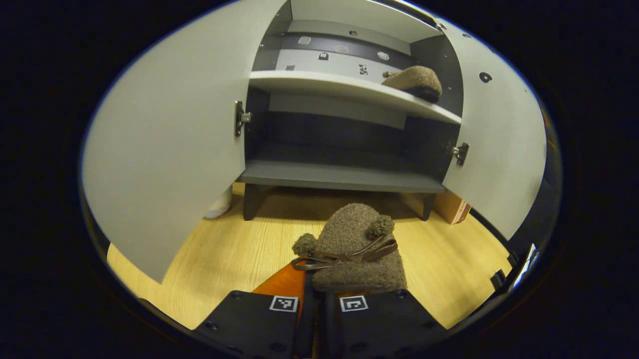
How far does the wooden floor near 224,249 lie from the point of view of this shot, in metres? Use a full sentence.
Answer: The wooden floor near 224,249 has a depth from the camera of 0.234 metres.
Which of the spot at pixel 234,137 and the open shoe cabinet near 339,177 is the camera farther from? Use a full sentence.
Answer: Out of the spot at pixel 234,137 and the open shoe cabinet near 339,177, the one further from the camera is the open shoe cabinet near 339,177.
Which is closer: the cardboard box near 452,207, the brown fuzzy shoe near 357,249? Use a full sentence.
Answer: Out of the cardboard box near 452,207 and the brown fuzzy shoe near 357,249, closest to the camera is the brown fuzzy shoe.
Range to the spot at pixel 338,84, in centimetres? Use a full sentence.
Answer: The depth of the spot at pixel 338,84 is 25.3 centimetres.
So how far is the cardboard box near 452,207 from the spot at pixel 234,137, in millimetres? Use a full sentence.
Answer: The estimated distance from the spot at pixel 234,137 to the cardboard box near 452,207 is 599 millimetres.
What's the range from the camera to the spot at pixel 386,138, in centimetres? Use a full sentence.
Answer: The distance between the lens and the spot at pixel 386,138 is 59.3 centimetres.
